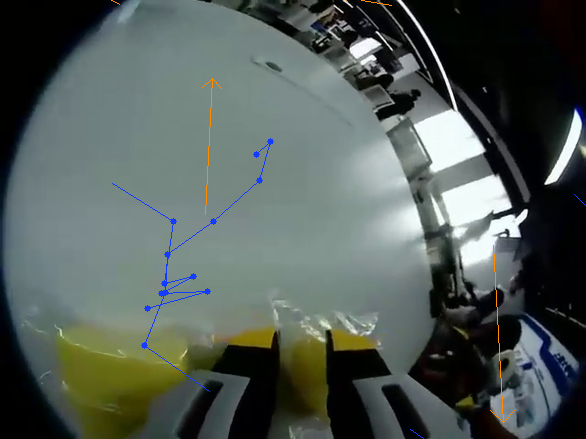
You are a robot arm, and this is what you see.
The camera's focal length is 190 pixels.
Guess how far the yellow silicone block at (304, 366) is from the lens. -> Around 14cm
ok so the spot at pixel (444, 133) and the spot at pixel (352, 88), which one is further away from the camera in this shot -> The spot at pixel (444, 133)
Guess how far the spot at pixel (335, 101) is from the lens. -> Around 41cm
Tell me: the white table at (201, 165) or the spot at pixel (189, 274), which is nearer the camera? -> The spot at pixel (189, 274)
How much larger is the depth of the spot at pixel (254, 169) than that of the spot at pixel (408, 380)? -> Around 11cm
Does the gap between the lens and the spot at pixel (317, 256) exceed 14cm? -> Yes
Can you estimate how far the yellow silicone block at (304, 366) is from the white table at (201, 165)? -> Around 19cm
